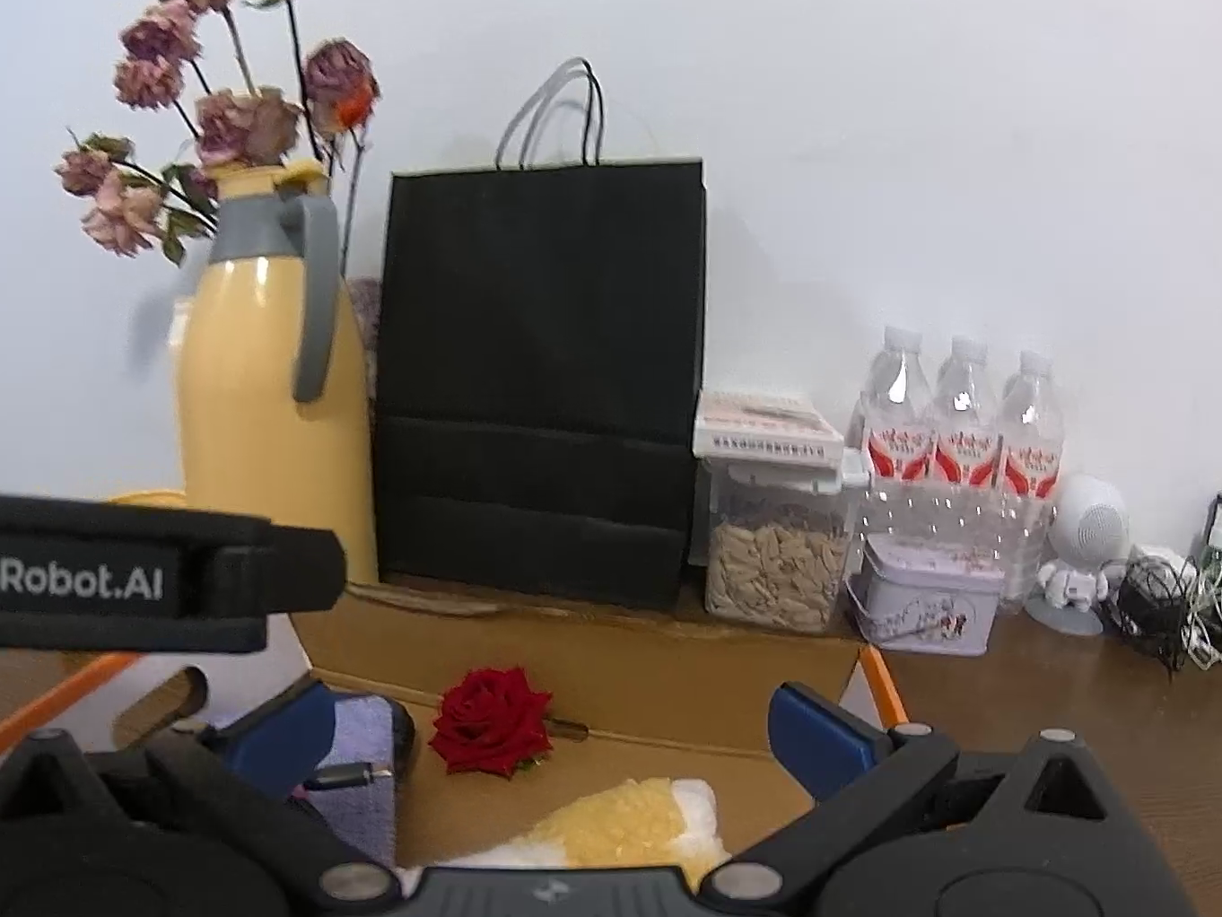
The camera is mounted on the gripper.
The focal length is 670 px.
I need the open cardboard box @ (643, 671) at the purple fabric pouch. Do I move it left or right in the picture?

left

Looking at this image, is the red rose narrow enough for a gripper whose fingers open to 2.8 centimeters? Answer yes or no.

no

